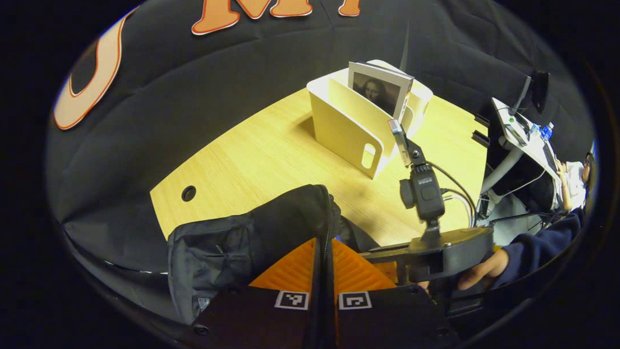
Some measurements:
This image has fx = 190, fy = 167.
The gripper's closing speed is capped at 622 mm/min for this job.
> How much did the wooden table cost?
Can't tell from the photo
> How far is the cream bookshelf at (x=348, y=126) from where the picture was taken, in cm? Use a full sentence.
In camera coordinates, the cream bookshelf at (x=348, y=126) has a depth of 36.4 cm.
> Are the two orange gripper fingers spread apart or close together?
Close together
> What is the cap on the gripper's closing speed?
622 mm/min
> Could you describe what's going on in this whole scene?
A wide, round fisheye view looks over a light wooden table with a cream-coloured holder on it, which has a book-like item with a dark portrait on its front. Orange gripper fingers with black-and-white square markers are at the bottom, and a hand is visible at the lower right. Dark fabric with large orange and white lettering hangs behind the table.
